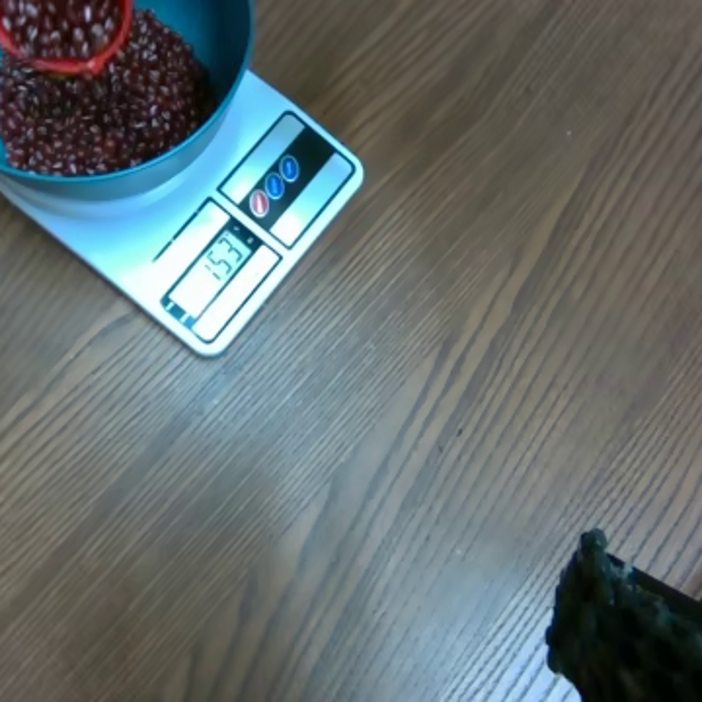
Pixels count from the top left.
<question>How far are the gripper fingertips from the scale at (x=199, y=242)? No need to be exact. Tell me briefly.</question>
<answer>approx 29 centimeters</answer>
<question>Is the red plastic scoop at (x=65, y=36) to the gripper's left or to its right? Tell me briefly.</question>
<answer>Should be left.</answer>
<question>What is the projected distance from the fingertips to the red plastic scoop at (x=65, y=36) along the approach direction? No need to be exact. Answer in a sentence.</question>
<answer>The red plastic scoop at (x=65, y=36) is 22 centimeters ahead.</answer>
<question>Which way in the onboard image, up or down, gets the tool pointing at the red plastic scoop at (x=65, y=36)? Tell me briefly.</question>
<answer>Up from the camera's view.</answer>
